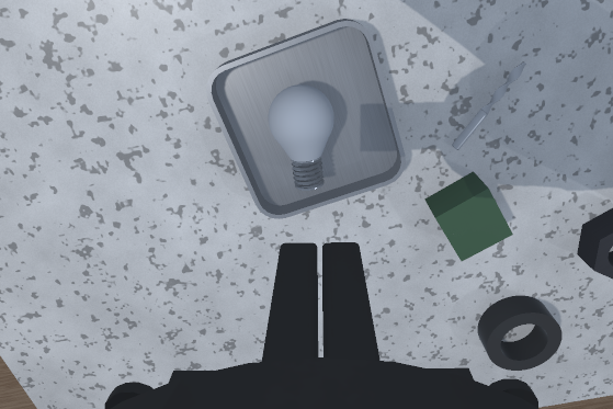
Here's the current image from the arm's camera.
**Question:** Distance the end effector must still advance to come level with the tray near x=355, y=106?
a. 7 inches
b. 3 inches
c. 14 inches
**Answer:** a

**Question:** which way to nudge the arm for the tray, left or right
a. left
b. right
**Answer:** b

**Question:** Sideways and up-down adjustment to point the claw at the drill bit?
a. left by 4 inches, then up by 0 inches
b. right by 4 inches, then up by 0 inches
**Answer:** b

**Question:** Looking at the fingertips, which is closer: the bulb or the roll of tape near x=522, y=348?
a. the roll of tape
b. the bulb
**Answer:** b

**Question:** For alignment with the block near x=468, y=216, would you move the gripper left or right?
a. right
b. left
**Answer:** a

**Question:** left or right of the gripper, point x=259, y=43?
a. left
b. right
**Answer:** a

**Question:** What is the depth gap between the gripper fingertips and the drill bit, along the approach direction only?
a. 4 inches
b. 7 inches
c. 2 inches
d. 1 inch
**Answer:** b

